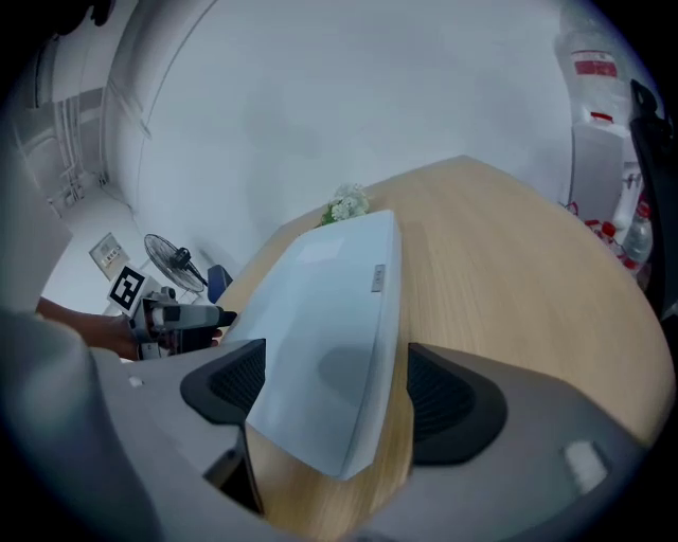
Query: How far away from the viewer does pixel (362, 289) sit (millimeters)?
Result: Looks like 154mm.
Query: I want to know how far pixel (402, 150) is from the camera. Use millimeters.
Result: It's roughly 528mm from the lens.
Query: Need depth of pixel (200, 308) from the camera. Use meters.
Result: Estimated at 0.166m.
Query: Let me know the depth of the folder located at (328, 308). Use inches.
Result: I'd say 6.2in.
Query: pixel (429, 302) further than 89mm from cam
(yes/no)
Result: yes
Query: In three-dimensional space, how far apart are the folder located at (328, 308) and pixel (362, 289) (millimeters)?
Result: Roughly 38mm in a straight line.
